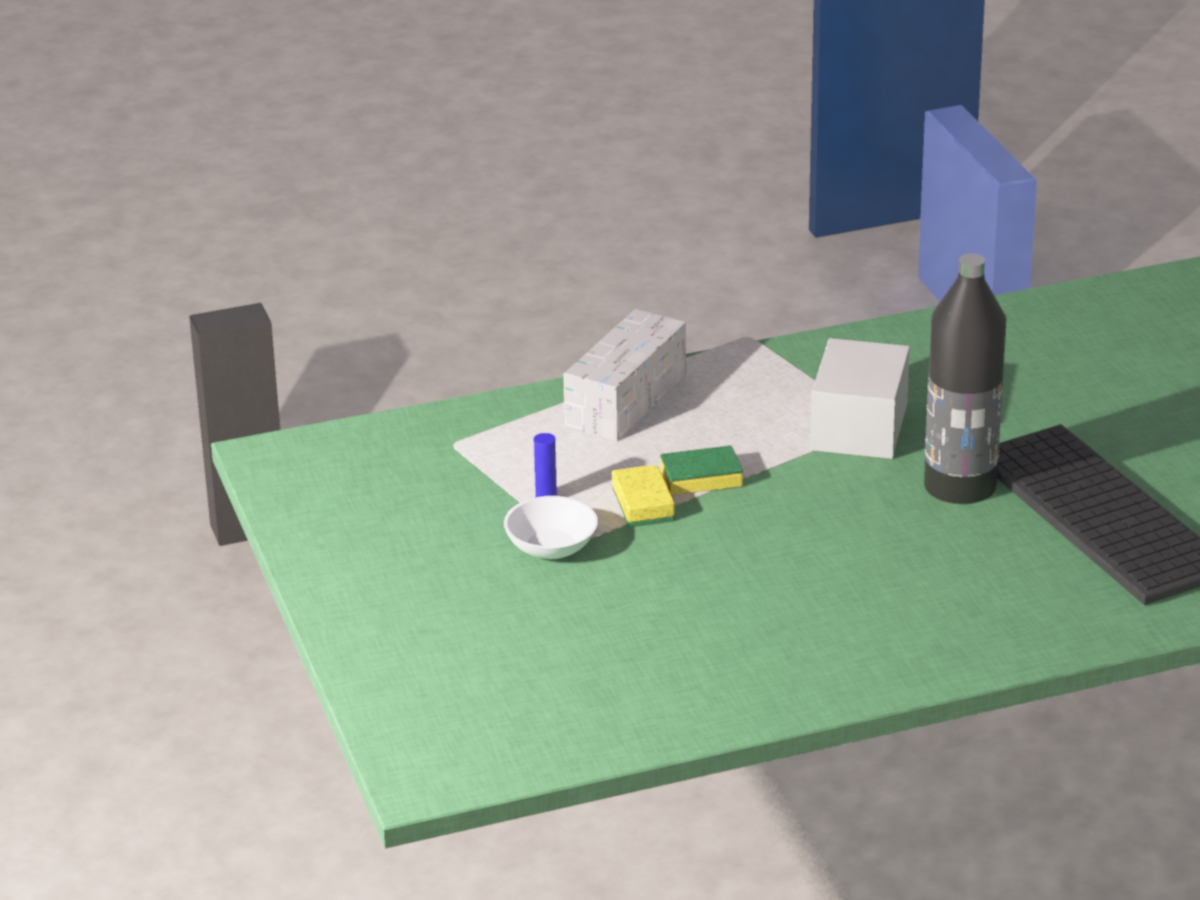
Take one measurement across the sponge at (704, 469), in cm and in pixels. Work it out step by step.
Real size ~ 9.7 cm
Endpoints: (662, 474), (740, 465)
Size in pixels = sqrt((740 - 662)**2 + (474 - 465)**2) = 79 px
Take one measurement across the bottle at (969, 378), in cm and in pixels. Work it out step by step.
Real size ~ 8.5 cm
Endpoints: (929, 376), (1002, 380)
Size in pixels = sqrt((1002 - 929)**2 + (380 - 376)**2) = 73 px
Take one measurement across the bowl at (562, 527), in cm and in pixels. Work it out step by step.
Real size ~ 10.6 cm
Endpoints: (505, 527), (595, 527)
Size in pixels = 595 - 505 = 90 px
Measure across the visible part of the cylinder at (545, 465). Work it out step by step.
Real size ~ 8.1 cm
Endpoints: (544, 432), (546, 496)
Size in pixels = sqrt((546 - 544)**2 + (496 - 432)**2) = 64 px
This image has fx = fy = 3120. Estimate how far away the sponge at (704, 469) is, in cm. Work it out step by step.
Depth = focal length * real size / size in pixels = 3120 * 9.7 / 79 = 383.1 cm
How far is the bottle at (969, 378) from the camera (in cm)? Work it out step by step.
Depth = focal length * real size / size in pixels = 3120 * 8.5 / 73 = 363.3 cm
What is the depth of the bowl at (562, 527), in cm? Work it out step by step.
Depth = focal length * real size / size in pixels = 3120 * 10.6 / 90 = 367.5 cm
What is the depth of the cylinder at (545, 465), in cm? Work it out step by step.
Depth = focal length * real size / size in pixels = 3120 * 8.1 / 64 = 394.9 cm
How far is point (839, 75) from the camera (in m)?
6.003
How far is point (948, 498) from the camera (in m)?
3.749
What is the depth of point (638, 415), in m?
3.914
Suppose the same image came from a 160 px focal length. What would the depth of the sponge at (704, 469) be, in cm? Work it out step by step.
Depth = focal length * real size / size in pixels = 160 * 9.7 / 79 = 19.6 cm
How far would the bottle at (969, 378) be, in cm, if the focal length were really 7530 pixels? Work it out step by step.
Depth = focal length * real size / size in pixels = 7530 * 8.5 / 73 = 876.8 cm
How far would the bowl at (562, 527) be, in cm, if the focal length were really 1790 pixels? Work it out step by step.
Depth = focal length * real size / size in pixels = 1790 * 10.6 / 90 = 210.8 cm
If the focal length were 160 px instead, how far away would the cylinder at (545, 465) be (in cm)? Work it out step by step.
Depth = focal length * real size / size in pixels = 160 * 8.1 / 64 = 20.2 cm
